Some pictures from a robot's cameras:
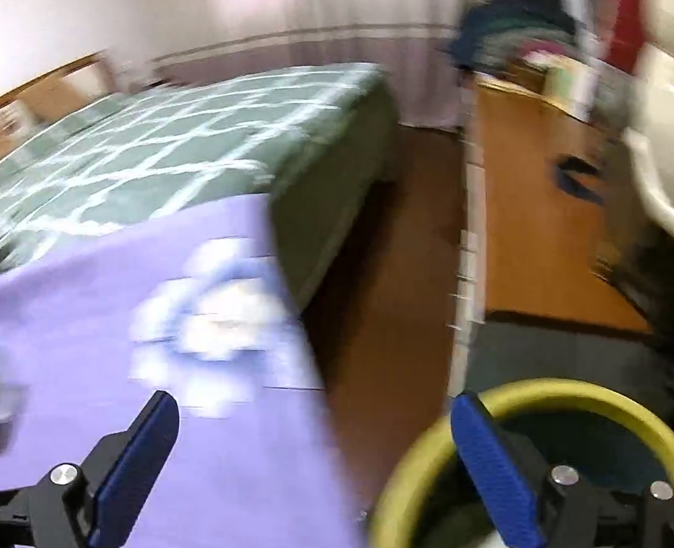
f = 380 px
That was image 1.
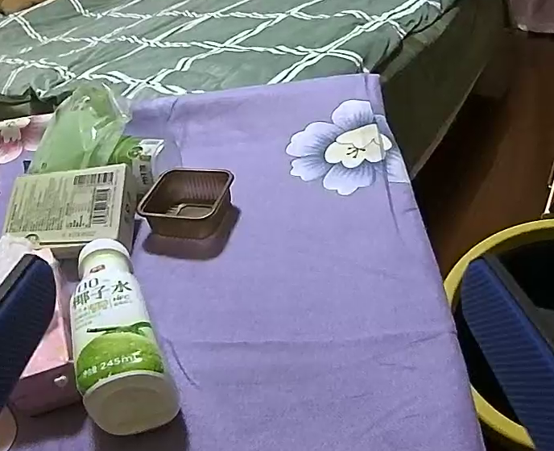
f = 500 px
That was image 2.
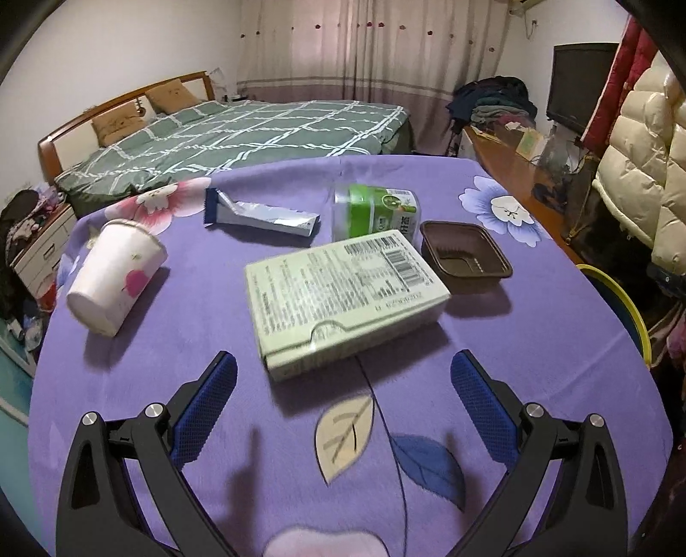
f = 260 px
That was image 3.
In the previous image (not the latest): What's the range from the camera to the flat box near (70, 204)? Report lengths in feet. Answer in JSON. {"answer_ft": 1.3}
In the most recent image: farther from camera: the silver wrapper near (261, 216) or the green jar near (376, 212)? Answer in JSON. {"answer": "silver wrapper"}
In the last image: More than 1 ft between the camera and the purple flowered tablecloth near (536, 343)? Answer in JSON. {"answer": false}
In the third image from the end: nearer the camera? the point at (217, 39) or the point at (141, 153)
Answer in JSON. {"answer": "point at (141, 153)"}
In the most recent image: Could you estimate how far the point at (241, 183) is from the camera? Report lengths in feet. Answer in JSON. {"answer_ft": 0.9}
